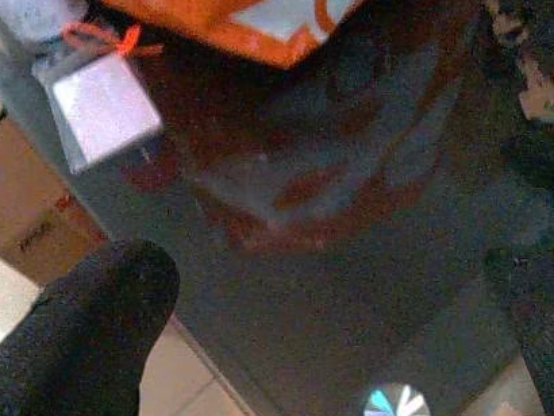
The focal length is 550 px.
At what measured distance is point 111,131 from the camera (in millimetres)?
324

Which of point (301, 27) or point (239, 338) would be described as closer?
point (239, 338)

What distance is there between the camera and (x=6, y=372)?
6.2 centimetres

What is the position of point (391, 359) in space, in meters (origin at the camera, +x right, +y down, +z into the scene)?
(0.051, 0.069, 0.244)

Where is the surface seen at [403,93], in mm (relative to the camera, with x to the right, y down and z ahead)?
(70, -63, 307)

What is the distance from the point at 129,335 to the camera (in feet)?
0.267

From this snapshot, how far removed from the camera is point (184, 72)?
0.342 metres

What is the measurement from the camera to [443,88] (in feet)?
0.996

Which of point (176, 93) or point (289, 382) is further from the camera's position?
point (176, 93)

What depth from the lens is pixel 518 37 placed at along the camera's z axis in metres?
0.309

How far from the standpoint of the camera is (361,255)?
26.8 cm

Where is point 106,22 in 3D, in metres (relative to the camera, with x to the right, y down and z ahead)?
(-0.111, -0.120, 0.362)

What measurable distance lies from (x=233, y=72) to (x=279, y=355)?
0.174 meters

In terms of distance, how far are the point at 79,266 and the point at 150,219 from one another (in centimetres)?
21.7

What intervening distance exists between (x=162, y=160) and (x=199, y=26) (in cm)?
7.6

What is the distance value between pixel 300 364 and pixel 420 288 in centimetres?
6.6

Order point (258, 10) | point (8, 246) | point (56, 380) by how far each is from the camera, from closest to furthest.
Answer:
point (56, 380) < point (258, 10) < point (8, 246)

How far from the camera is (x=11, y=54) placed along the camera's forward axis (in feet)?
1.220

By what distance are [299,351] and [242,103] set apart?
0.490ft

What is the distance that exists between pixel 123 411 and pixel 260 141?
24.2 cm

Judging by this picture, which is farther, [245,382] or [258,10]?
[258,10]

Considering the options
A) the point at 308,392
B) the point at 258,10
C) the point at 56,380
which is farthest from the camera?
the point at 258,10

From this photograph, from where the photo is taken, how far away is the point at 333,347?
252 millimetres
